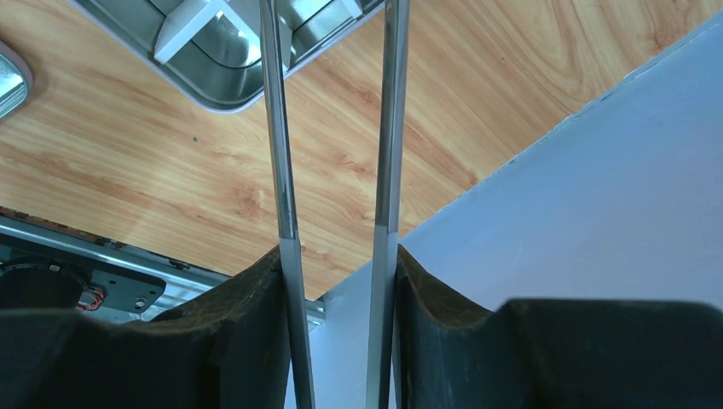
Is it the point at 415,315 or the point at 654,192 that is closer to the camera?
the point at 415,315

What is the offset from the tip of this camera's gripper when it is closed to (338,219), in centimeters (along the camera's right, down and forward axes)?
(-1.3, -0.1, 20.9)

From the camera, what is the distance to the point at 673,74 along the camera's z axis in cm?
30.4

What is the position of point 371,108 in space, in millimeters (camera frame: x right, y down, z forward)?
(10, -70, 271)

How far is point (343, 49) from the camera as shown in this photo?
236 mm

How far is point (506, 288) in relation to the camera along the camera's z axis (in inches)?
13.37

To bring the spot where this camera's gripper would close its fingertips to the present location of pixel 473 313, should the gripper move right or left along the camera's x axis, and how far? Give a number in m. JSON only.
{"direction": "right", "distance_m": 0.029}

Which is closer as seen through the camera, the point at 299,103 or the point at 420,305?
the point at 420,305

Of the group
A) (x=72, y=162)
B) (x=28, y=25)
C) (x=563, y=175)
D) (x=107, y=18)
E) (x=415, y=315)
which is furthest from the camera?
(x=563, y=175)

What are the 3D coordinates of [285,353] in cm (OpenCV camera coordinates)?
(-2.2, 4.6, 11.2)

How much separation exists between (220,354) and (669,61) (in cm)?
39.8

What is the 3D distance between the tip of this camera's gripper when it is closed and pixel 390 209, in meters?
0.05

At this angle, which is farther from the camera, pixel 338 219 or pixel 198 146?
pixel 338 219

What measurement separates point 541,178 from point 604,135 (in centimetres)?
6.4

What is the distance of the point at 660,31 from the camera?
0.26 meters

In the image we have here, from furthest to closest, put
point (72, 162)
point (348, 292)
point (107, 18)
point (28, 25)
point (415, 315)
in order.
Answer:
point (348, 292) > point (72, 162) > point (28, 25) > point (107, 18) > point (415, 315)

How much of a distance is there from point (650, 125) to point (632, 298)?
149 millimetres

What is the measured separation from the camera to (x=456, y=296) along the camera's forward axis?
8.4cm

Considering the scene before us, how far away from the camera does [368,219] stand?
1.195ft

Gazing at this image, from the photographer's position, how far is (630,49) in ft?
0.86

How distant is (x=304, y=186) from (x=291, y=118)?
70 mm

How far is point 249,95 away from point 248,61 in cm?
2.6

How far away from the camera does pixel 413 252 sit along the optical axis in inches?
16.72

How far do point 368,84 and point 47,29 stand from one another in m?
0.19

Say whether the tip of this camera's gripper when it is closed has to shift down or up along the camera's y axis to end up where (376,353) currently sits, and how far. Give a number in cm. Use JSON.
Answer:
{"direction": "down", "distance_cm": 2.7}

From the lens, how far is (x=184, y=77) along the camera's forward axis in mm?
183

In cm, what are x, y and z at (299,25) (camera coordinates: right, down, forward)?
(-3.5, -10.7, 21.9)
